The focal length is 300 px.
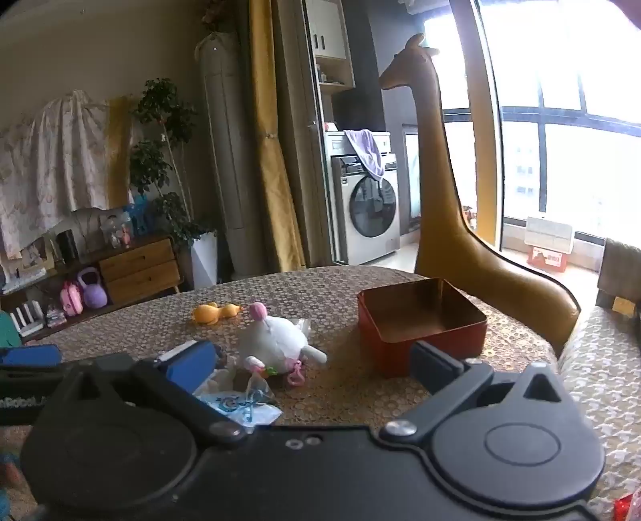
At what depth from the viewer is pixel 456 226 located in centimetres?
88.5

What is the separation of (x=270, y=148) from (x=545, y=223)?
1.990m

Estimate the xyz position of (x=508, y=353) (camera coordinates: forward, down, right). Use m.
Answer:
(0.389, 0.128, 0.308)

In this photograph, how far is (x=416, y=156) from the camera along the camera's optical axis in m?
2.432

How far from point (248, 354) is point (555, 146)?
255.4cm

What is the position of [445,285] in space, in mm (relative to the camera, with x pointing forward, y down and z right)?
(524, 23, 246)

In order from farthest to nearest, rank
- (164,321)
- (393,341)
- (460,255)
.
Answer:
1. (460,255)
2. (164,321)
3. (393,341)

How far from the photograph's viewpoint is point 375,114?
214.4cm

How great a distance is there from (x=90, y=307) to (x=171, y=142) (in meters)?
1.186

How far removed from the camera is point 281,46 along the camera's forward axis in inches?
55.93

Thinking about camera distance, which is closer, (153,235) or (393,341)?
(393,341)

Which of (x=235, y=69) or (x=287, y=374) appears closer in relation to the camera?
(x=287, y=374)

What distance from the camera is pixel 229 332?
574 mm

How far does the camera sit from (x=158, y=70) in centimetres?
151.1

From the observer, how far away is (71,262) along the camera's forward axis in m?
1.482

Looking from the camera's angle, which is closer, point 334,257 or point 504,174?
point 504,174

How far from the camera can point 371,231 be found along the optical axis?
2172mm

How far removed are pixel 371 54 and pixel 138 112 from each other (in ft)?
5.957

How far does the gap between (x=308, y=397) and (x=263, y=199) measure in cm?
155.0

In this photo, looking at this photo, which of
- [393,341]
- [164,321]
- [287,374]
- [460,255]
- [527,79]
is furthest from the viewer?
[527,79]

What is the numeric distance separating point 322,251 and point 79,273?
1.610 metres

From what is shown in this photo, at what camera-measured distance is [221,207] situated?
191.3cm

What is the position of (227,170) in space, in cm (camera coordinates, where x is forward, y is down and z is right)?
(175.9, -65.6, -55.8)
